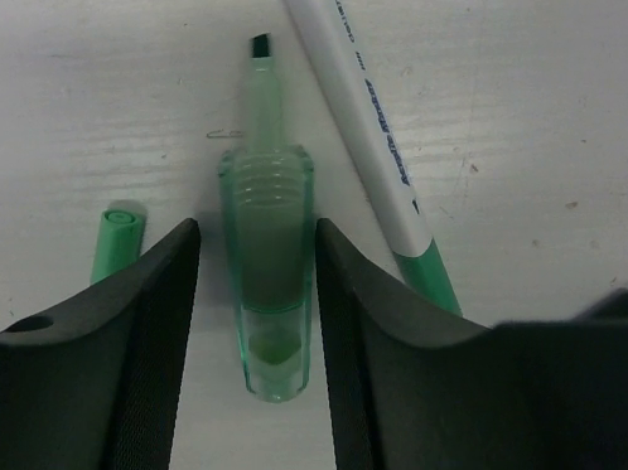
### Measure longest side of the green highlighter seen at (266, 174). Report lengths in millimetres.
It's 111 millimetres long.

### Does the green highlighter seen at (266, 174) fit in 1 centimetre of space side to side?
no

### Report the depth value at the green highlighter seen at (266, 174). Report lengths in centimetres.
I'd estimate 13 centimetres.

